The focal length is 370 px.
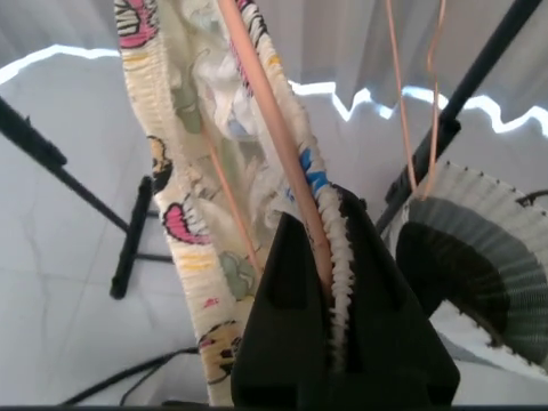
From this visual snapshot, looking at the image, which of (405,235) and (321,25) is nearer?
(405,235)

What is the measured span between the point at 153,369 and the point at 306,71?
3.481 feet

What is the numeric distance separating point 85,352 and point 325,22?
117.2 cm

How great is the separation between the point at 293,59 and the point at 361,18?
11.59 inches

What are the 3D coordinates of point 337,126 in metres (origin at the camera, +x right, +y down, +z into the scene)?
(0.221, -0.277, 1.285)

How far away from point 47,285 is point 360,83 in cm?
117.8

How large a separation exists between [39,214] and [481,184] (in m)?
1.27

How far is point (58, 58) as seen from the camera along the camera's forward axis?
4.433ft

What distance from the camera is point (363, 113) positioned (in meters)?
1.30

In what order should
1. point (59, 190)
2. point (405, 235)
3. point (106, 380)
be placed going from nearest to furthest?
1. point (405, 235)
2. point (106, 380)
3. point (59, 190)

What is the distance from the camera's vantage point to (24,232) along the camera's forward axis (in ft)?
3.86

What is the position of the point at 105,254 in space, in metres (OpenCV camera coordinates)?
(-0.514, 0.148, 1.147)

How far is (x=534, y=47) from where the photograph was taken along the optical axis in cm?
90.8

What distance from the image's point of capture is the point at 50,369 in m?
1.03

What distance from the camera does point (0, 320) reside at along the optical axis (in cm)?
108.6

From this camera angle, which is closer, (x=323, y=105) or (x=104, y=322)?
(x=104, y=322)

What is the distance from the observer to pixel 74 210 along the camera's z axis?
1.20 meters

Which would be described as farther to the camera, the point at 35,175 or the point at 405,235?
the point at 35,175

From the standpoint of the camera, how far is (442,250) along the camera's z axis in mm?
1004

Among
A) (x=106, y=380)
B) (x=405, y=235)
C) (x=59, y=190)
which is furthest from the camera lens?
(x=59, y=190)

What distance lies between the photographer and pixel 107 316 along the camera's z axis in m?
1.08

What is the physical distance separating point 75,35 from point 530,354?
1569 millimetres

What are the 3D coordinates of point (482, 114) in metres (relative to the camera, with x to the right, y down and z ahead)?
(0.736, -0.321, 1.273)
